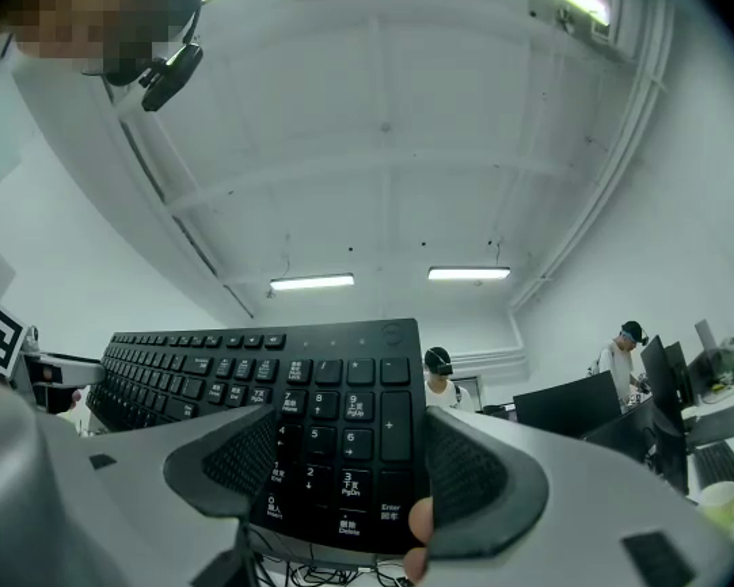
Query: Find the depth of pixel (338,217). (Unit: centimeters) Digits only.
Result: 263.8
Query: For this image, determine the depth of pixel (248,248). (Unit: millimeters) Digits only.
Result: 2918
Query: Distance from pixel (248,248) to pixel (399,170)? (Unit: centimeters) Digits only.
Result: 245.6
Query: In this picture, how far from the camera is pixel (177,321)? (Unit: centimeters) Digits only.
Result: 207.2
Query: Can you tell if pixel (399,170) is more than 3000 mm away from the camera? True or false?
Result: False.
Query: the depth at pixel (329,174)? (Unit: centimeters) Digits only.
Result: 215.9
